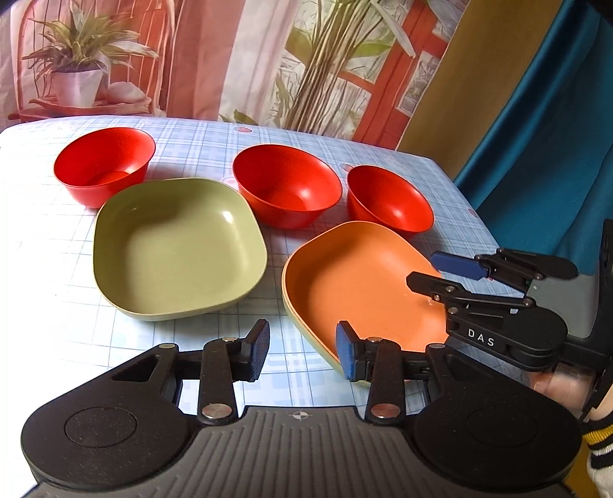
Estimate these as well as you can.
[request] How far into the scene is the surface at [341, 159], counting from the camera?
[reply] Close to 43.1 centimeters.
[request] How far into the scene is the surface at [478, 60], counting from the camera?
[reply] Close to 39.7 centimeters.
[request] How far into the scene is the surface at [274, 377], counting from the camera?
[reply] Close to 19.2 centimeters.
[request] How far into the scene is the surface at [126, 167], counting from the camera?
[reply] Close to 26.9 centimeters.
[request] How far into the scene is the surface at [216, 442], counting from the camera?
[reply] Close to 4.8 centimeters.
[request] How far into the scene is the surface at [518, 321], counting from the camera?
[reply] Close to 12.7 centimeters.
